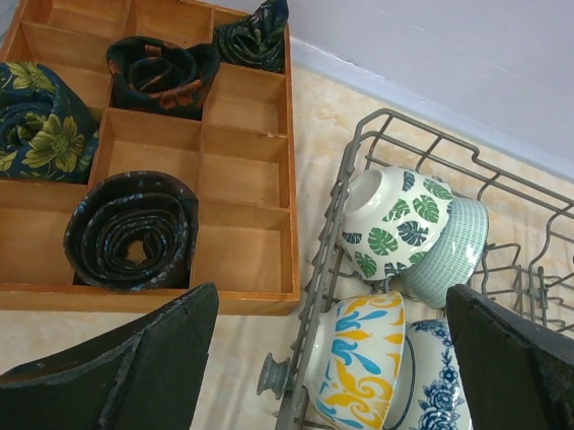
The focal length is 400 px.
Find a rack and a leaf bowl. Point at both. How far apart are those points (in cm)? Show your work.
Rack: at (564, 258), depth ≈ 52.5 cm
Leaf bowl: at (398, 208), depth ≈ 32.7 cm
Difference in the image plane ≈ 26.2 cm
Depth difference = 52.5 - 32.7 = 19.8 cm
Straight-line distance = √(difference in the image plane² + depth difference²) = √(26.2² + 19.8²) = 32.8 cm
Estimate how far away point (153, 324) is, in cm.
10.7
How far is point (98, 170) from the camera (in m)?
0.34
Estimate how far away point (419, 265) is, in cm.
34.5
